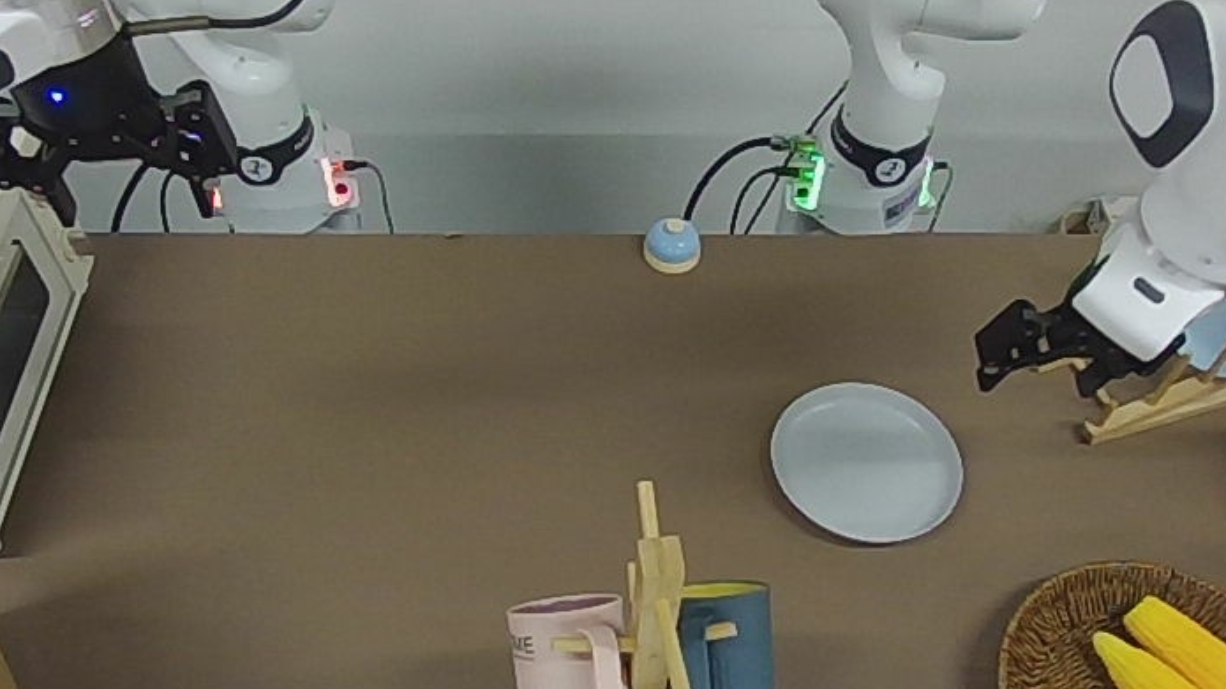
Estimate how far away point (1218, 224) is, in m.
0.68
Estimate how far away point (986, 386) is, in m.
0.90
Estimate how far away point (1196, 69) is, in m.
0.67
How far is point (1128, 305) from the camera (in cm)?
71.9
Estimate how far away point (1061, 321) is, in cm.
82.1
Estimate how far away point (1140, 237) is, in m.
0.73
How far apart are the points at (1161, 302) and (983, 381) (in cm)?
19.3
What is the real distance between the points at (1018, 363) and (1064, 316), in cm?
5.9
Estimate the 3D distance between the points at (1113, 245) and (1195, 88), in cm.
11.1
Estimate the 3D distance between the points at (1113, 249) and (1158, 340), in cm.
7.0
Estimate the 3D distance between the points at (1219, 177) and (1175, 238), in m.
0.05
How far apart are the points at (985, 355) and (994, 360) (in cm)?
0.8
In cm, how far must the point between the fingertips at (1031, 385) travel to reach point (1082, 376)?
4.5
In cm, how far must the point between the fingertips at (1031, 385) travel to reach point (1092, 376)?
4.9
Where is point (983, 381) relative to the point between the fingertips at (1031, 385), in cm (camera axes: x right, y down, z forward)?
-4.9, -0.2, -2.3
